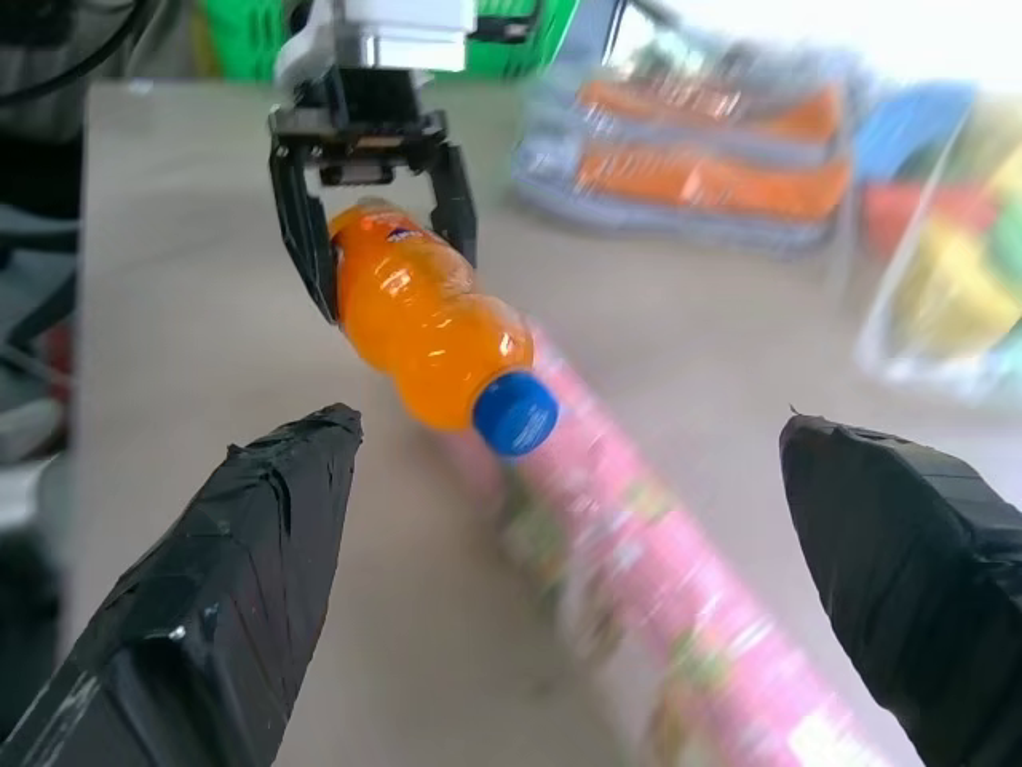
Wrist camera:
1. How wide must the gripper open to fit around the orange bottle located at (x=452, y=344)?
4.4 centimetres
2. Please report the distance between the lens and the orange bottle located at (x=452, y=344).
22.2 centimetres
